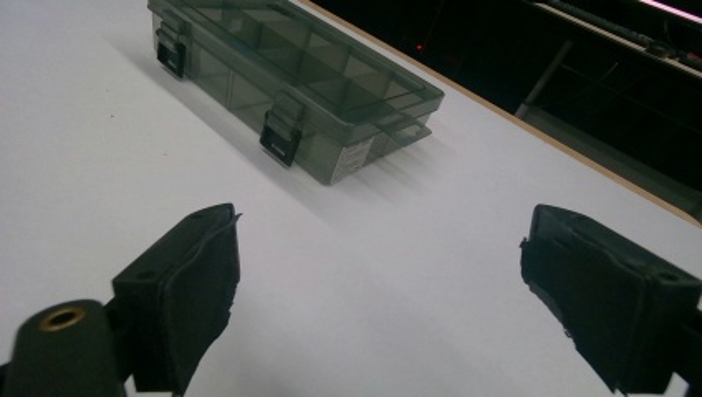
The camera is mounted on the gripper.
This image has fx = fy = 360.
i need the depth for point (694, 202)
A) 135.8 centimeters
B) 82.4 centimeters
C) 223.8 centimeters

A)

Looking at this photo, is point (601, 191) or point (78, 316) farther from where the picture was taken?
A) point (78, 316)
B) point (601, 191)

B)

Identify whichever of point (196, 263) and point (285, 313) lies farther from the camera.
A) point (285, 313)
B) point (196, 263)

A)

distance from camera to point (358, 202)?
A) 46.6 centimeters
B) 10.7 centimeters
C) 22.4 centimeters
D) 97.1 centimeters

C)

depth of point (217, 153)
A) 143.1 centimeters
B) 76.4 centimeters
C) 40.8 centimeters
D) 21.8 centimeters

D)

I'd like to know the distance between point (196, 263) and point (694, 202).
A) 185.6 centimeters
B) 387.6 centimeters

A)

